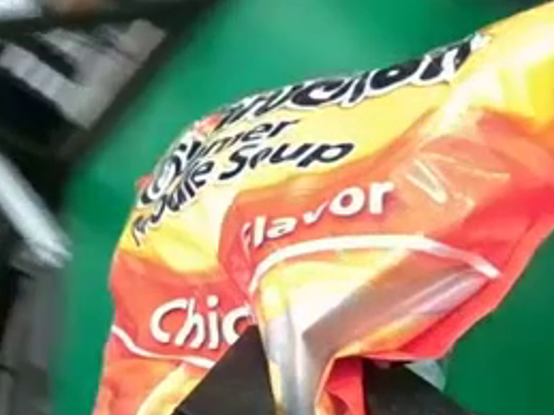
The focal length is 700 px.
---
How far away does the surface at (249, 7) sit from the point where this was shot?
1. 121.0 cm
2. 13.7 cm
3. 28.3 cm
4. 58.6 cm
4
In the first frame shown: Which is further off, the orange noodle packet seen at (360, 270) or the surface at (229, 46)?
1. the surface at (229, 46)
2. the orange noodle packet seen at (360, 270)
1
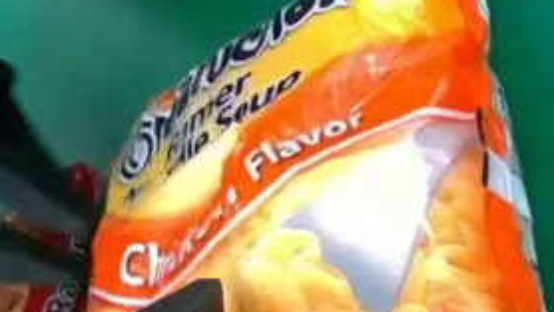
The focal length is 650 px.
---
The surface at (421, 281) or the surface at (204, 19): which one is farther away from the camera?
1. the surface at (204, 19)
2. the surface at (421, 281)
1
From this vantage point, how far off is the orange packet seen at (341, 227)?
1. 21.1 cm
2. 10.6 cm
2
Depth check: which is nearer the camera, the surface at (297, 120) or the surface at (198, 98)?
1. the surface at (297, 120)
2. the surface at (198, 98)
1
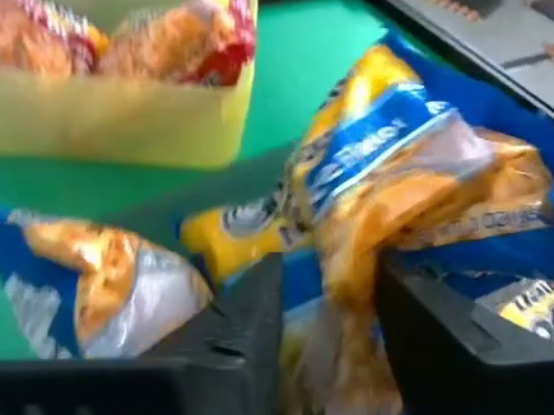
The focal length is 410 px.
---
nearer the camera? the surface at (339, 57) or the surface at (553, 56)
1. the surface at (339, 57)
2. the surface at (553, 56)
1
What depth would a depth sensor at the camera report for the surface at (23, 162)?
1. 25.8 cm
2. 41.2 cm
1
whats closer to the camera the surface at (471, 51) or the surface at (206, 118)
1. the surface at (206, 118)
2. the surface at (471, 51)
1
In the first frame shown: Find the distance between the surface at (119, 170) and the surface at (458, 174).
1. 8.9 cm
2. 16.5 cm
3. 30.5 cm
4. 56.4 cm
4
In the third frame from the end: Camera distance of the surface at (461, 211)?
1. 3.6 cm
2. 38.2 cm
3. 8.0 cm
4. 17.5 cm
3
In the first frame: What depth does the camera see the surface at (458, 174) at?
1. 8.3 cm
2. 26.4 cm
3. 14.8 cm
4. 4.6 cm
1
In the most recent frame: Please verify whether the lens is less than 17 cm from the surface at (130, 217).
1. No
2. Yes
1
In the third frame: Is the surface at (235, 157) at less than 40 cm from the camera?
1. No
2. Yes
2
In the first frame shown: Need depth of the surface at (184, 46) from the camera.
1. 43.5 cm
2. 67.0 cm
2
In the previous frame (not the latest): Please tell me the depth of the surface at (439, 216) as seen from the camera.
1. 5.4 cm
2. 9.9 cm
2
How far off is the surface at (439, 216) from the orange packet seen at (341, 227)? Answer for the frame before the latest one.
1.7 cm.
